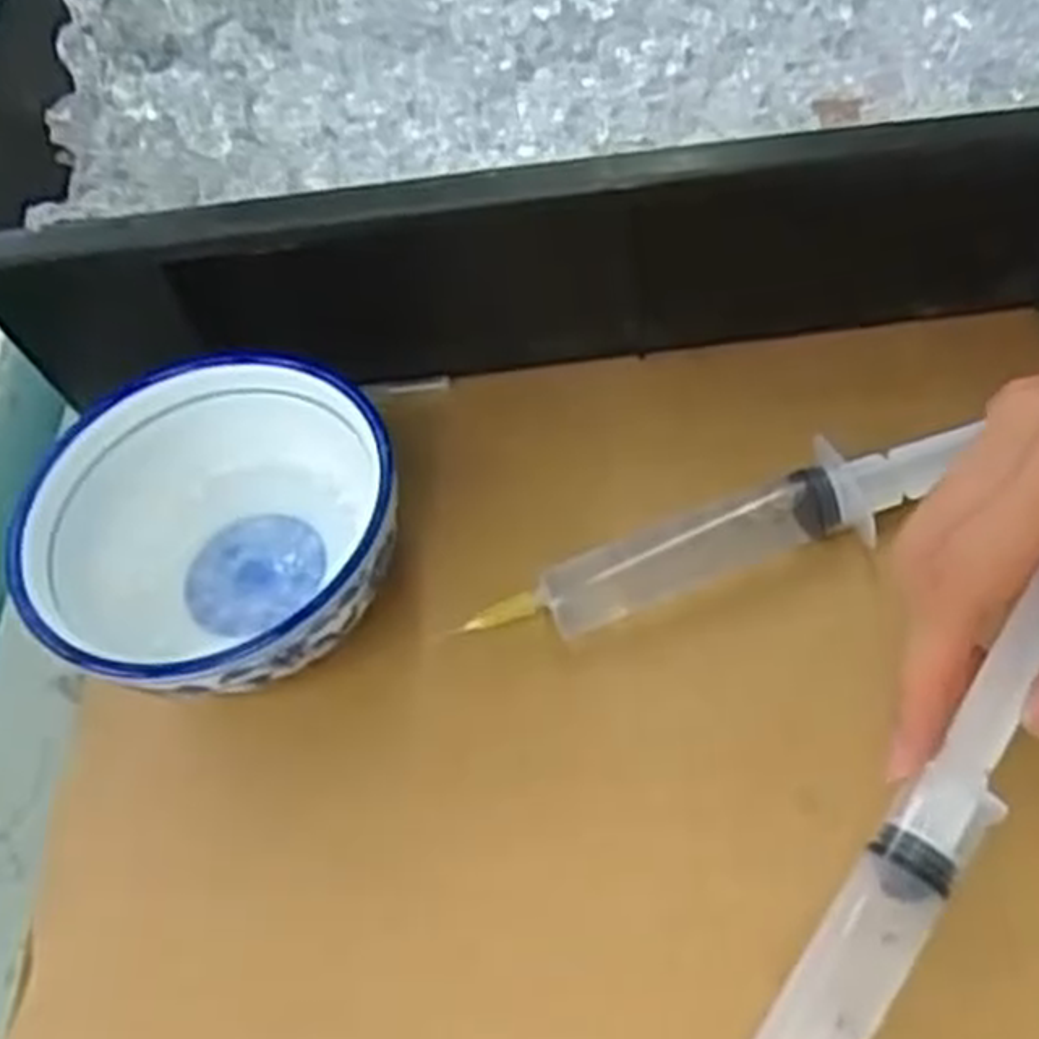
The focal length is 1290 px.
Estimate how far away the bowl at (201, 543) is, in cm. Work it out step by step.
Endpoints: (10, 529), (396, 529)
True size: about 10.7 cm
Size in the image = 396 - 10 = 386 px
Depth = focal length * true size / size in the image = 1290 * 10.7 / 386 = 35.8 cm
